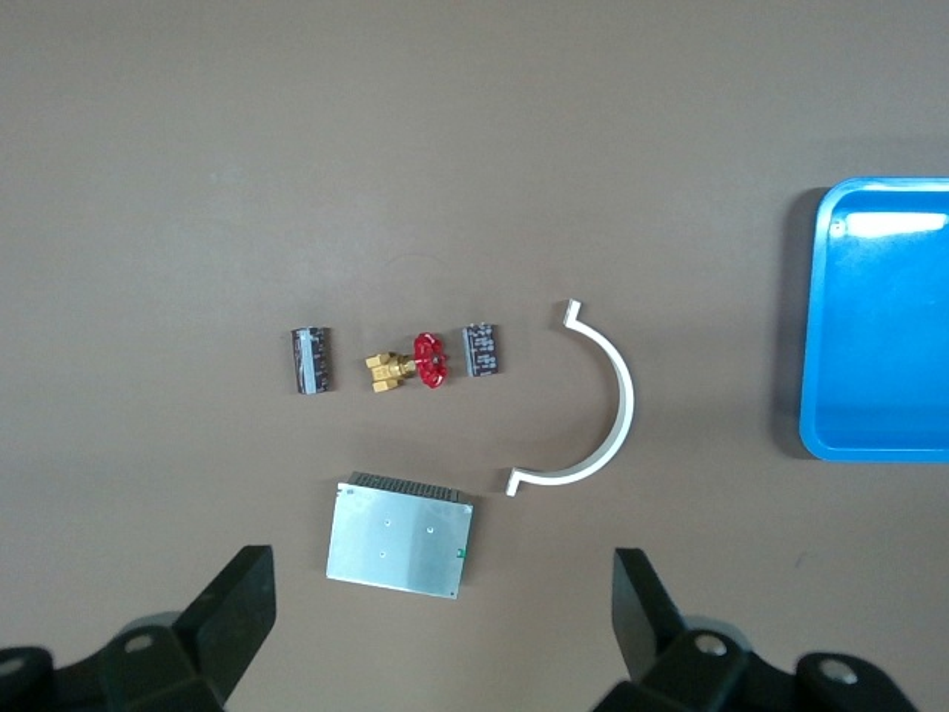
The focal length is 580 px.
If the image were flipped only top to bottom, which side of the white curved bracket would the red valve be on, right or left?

left

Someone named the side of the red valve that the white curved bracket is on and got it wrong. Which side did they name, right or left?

left

